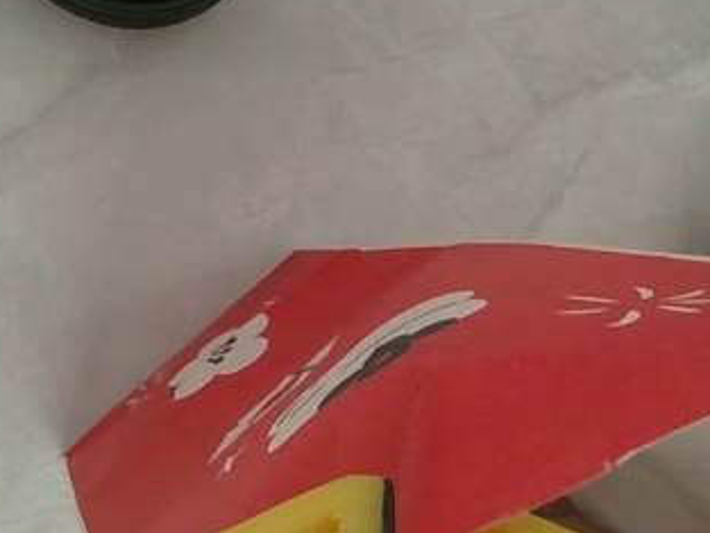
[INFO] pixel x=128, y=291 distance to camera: 12.5 inches
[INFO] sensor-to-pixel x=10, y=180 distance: 11.9 inches
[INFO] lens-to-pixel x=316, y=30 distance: 13.6 inches
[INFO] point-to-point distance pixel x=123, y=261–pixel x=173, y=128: 2.0 inches
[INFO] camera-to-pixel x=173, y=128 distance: 12.7 inches
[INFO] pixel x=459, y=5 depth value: 14.5 inches
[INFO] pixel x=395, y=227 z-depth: 13.9 inches
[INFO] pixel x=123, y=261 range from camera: 12.4 inches
